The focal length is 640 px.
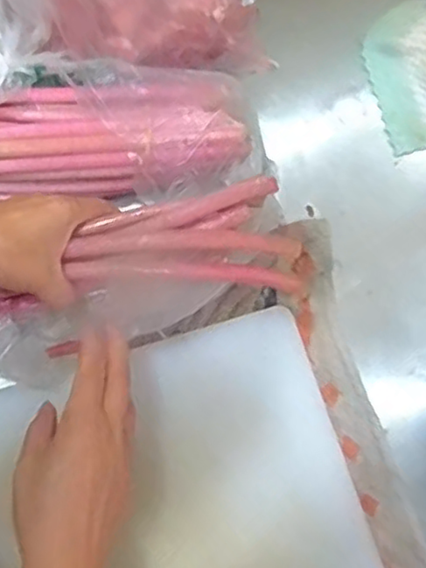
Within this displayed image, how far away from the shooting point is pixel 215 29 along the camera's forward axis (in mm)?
537

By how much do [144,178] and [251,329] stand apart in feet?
0.51

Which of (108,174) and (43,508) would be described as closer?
(43,508)

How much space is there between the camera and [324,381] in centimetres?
57.9

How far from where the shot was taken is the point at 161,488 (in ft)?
1.75

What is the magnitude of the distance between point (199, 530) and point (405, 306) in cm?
27.7

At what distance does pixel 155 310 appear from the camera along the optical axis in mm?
494

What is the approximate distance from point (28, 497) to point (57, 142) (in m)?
0.27

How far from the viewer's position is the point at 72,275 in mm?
473

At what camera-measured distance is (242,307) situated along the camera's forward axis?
577mm

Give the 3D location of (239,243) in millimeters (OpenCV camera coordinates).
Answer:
(18, -31, 477)

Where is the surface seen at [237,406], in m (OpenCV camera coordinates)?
(0.017, 0.095, 0.544)

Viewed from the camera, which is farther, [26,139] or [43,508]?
[26,139]

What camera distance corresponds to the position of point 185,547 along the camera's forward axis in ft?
1.75

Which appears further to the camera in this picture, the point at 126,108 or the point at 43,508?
the point at 126,108

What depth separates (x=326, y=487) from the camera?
54.8cm

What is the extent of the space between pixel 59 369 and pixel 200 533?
167 mm

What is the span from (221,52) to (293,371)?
0.28m

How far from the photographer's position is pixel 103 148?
0.51 meters

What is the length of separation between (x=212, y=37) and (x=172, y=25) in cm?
3.9

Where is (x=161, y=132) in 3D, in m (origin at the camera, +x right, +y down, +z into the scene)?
(-0.043, -0.125, 0.513)
